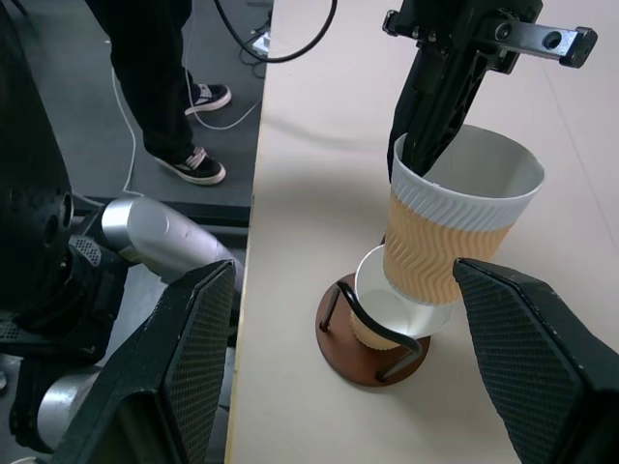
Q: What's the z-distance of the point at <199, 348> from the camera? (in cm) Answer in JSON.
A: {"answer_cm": 7.3}
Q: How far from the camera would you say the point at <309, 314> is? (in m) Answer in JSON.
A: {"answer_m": 0.344}
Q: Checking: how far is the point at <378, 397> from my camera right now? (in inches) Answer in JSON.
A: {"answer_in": 12.3}
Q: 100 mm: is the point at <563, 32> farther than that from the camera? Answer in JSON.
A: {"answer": true}
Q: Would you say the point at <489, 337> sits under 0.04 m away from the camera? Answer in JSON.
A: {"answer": false}
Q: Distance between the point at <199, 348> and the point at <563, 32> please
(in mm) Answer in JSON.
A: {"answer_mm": 169}
